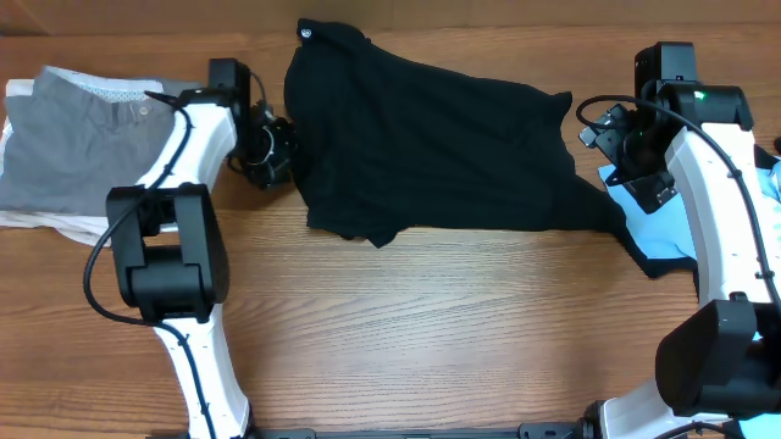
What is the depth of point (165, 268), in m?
0.54
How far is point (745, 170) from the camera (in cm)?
49.2
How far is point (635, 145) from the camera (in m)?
0.64
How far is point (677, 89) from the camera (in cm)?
54.0
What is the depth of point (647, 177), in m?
0.71
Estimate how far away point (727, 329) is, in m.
0.42
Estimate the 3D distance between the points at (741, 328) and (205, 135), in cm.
53.9
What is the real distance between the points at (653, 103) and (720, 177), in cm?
10.3
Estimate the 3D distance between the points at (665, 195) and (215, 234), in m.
0.56
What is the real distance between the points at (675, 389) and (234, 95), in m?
0.58
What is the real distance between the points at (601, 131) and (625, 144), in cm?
7.3
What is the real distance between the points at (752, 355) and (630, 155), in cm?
28.0
